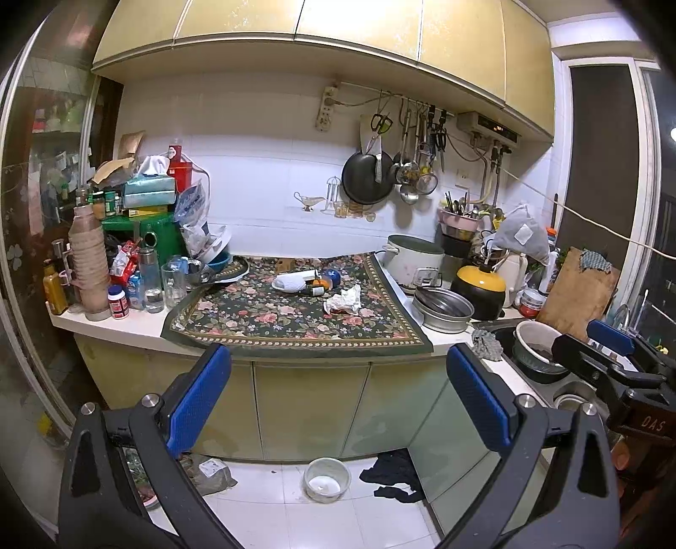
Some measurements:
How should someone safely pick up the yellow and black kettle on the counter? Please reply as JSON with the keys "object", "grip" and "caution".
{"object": "yellow and black kettle", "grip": "hold it by the top handle and keep it upright", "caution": "check whether it is hot or full before lifting"}
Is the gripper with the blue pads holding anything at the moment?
No, its blue-padded jaws are open with nothing between them.
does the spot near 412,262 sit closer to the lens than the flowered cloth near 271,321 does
No.
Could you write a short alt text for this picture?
A cluttered kitchen with a floral cloth on the counter and utensils hanging on the white wall, seen from behind an open gripper.
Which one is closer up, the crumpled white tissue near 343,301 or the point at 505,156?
The crumpled white tissue near 343,301.
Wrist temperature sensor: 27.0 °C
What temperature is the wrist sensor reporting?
The wrist sensor is reporting 27.0 °C.
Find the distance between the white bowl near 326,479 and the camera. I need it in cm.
84.9 cm.
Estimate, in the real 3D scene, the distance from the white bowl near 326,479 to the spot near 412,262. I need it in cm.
99.4 cm.
